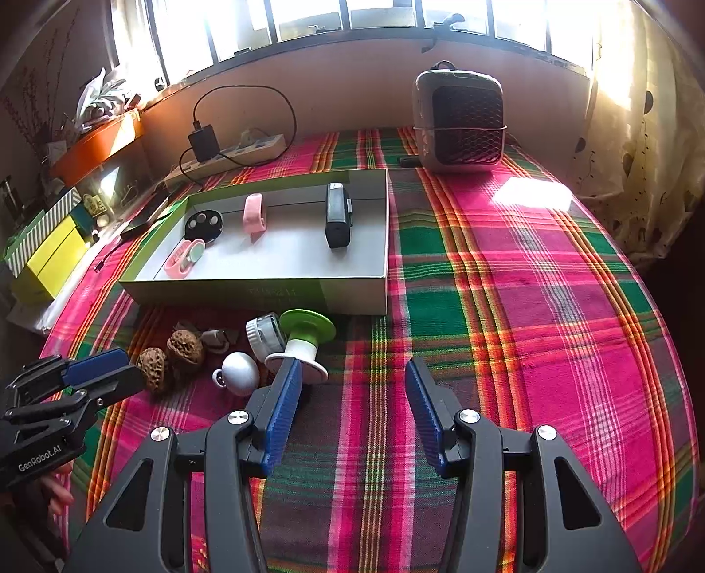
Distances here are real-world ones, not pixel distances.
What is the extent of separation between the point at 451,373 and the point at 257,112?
57.9 centimetres

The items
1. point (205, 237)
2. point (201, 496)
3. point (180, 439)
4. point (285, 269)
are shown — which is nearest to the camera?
point (180, 439)

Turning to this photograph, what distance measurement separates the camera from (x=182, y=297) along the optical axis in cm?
18.8

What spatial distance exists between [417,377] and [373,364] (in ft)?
0.183

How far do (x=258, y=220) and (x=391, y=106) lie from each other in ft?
1.289

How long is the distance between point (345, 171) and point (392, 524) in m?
0.275

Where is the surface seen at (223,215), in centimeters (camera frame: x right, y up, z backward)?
(-15.4, 8.7, -29.5)

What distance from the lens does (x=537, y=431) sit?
0.062 meters

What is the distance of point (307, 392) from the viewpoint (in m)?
0.145

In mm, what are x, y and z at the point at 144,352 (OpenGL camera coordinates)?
(-143, -44, -144)

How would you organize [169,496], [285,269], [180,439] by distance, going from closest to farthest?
[169,496] → [180,439] → [285,269]

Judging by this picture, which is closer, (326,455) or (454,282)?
(326,455)

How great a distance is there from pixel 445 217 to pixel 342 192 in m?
0.098

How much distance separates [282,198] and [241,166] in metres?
0.220

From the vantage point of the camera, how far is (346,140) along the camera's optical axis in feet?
1.441

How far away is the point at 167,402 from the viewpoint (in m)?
0.144

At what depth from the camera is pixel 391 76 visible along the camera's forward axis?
0.400m

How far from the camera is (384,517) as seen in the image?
9.4cm

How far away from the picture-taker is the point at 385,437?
0.123 m

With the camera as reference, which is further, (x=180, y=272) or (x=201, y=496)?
(x=180, y=272)

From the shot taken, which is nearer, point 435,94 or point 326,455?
point 326,455

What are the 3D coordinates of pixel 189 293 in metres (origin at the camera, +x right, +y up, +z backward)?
(-0.124, -0.005, -0.182)

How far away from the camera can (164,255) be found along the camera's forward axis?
0.814ft
